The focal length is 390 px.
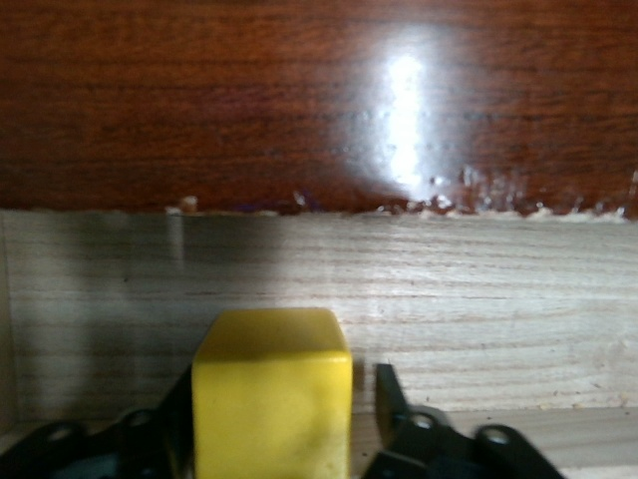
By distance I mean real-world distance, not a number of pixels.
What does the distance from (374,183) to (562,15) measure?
48mm

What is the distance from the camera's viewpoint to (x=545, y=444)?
15.9 centimetres

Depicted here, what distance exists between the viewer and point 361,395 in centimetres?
17.3

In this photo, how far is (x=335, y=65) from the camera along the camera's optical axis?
70mm

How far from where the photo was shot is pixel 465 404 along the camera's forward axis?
0.587 ft

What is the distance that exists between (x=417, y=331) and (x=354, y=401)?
1.67 inches

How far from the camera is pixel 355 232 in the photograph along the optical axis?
0.538 feet

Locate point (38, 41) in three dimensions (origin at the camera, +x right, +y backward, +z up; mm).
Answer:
(-49, -67, 35)

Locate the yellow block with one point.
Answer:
(271, 400)

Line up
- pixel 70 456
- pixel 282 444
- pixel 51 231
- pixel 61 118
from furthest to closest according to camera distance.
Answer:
pixel 51 231, pixel 282 444, pixel 70 456, pixel 61 118

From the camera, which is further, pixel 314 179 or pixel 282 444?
pixel 282 444

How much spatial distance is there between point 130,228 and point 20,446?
8.0 cm

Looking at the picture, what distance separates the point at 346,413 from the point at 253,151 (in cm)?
8.9

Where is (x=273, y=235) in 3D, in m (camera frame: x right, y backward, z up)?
(-0.020, -0.161, 0.003)

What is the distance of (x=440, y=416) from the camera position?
11.4 cm

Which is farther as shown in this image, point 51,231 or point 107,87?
point 51,231

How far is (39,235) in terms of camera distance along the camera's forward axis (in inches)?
5.97

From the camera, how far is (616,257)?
0.582 feet
